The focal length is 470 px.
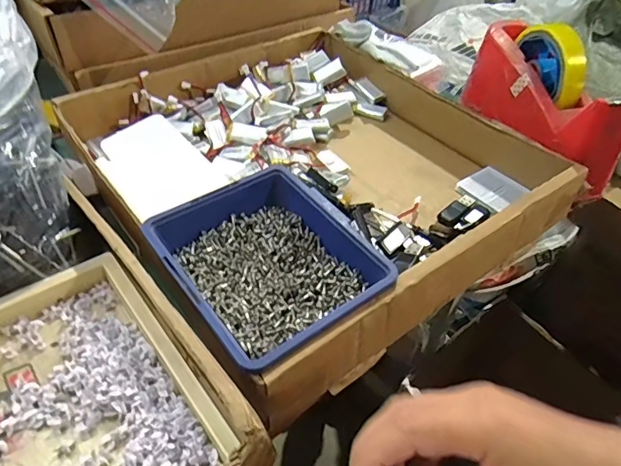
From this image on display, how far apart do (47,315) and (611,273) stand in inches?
29.87

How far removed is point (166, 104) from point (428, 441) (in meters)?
0.43

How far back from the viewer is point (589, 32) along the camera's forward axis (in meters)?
1.26

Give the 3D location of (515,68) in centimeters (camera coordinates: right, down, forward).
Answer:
(21.0, -16.8, 48.5)

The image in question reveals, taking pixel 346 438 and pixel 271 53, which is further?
pixel 346 438

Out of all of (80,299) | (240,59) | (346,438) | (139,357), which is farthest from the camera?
(346,438)

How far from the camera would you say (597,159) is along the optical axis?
1.376ft

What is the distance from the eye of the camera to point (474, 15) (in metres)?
1.27

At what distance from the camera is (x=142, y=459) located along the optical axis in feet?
0.86

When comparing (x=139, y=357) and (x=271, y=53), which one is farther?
(x=271, y=53)

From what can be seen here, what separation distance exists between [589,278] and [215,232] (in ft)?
2.20

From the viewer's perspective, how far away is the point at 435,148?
1.756ft

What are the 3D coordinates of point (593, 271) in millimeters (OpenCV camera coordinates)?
(449, 61, 753)

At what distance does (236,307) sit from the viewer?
12.41 inches

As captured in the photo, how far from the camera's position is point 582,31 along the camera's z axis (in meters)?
1.27

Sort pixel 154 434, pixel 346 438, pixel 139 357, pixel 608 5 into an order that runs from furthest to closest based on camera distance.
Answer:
pixel 608 5, pixel 346 438, pixel 139 357, pixel 154 434

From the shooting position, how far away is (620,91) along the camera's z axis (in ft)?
3.88

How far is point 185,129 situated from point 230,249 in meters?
0.20

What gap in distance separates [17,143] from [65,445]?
214mm

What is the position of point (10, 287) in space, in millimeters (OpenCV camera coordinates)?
(-208, 37, 328)

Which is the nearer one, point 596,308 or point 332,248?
point 332,248

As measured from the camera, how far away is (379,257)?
1.047 ft

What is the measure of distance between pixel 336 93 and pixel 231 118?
0.437 feet
